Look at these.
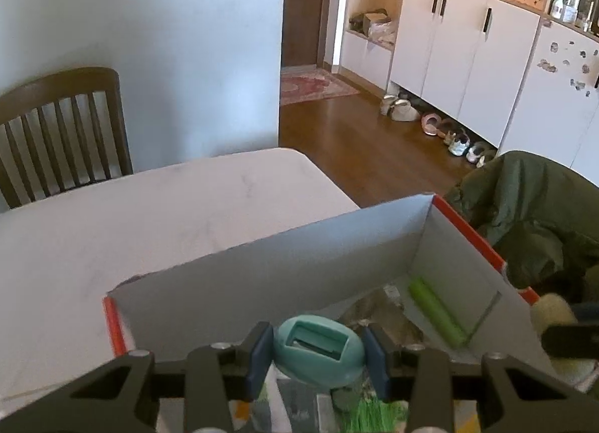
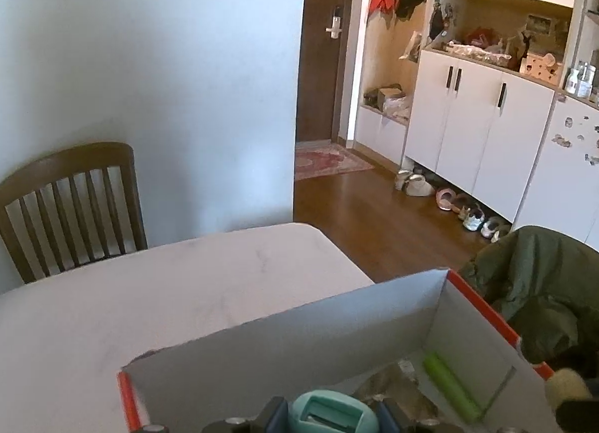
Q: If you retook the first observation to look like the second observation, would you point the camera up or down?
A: up
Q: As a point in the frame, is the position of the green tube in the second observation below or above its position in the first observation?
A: below
